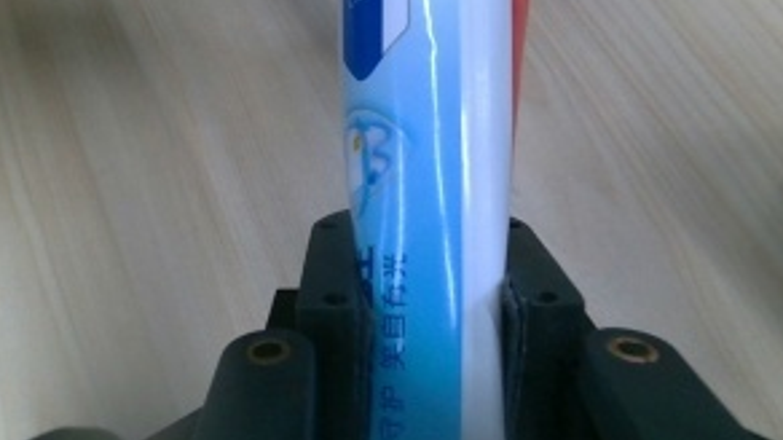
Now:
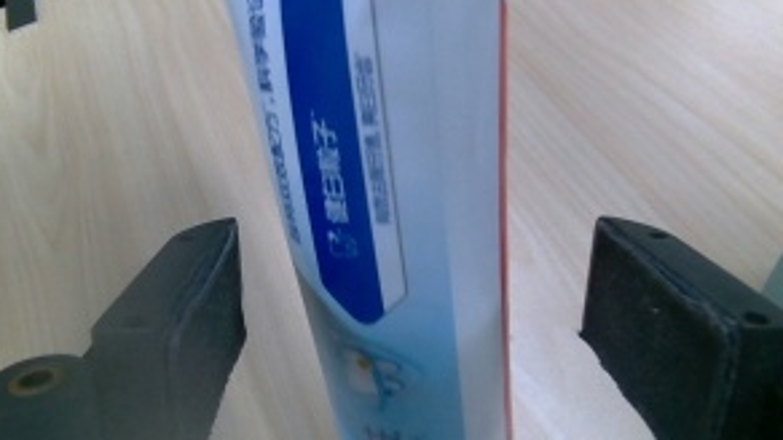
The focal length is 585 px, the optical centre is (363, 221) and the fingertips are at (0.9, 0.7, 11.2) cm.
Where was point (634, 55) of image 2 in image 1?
out of view
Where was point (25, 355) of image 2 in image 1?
out of view
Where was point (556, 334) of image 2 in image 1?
[573, 188]
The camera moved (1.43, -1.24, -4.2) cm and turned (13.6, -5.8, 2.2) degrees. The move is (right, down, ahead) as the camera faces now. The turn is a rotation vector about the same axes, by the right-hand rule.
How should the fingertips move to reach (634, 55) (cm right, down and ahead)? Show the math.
Match in image 1: out of view, so can't triangulate
Depth ~ 30.2 cm
Right of the camera ~ 14.1 cm
Down from the camera ~ -8.7 cm
Offset = (right, down, depth) - fingertips = (14.1, -8.7, 30.2) - (0.9, 0.7, 11.2) = (13.2, -9.4, 19.0) cm
Between the fingers? no
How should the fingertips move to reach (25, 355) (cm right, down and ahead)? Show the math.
Match in image 1: out of view, so can't triangulate
Depth ~ 25.0 cm
Right of the camera ~ -14.6 cm
Down from the camera ~ 5.8 cm
Offset = (right, down, depth) - fingertips = (-14.6, 5.8, 25.0) - (0.9, 0.7, 11.2) = (-15.5, 5.1, 13.8) cm
Between the fingers? no
